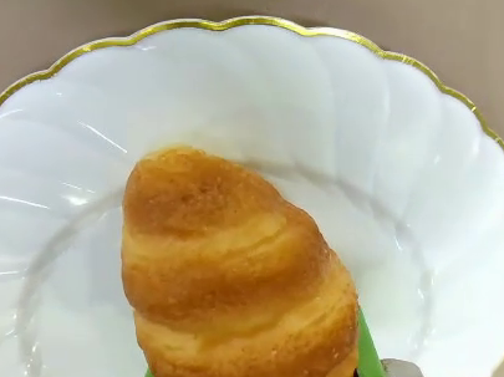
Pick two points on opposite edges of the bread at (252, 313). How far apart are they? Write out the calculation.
True size ≈ 5.7 cm
Endpoints: (138, 343), (355, 287)
Apparent size = √((355 − 138)² + (343 − 287)²) = 224 px
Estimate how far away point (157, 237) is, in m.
0.100
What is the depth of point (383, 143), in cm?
11.4
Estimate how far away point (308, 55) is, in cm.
10.0
